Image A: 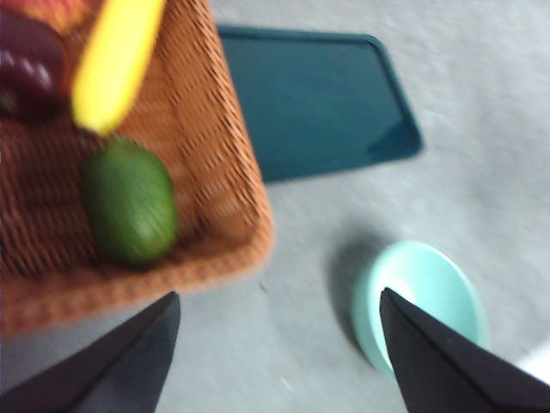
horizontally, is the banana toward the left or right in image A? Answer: left
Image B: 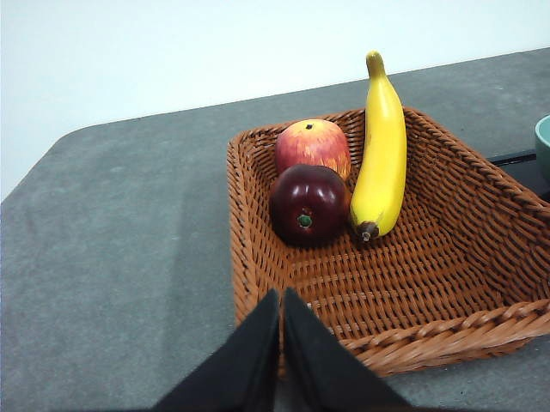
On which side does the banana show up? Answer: right
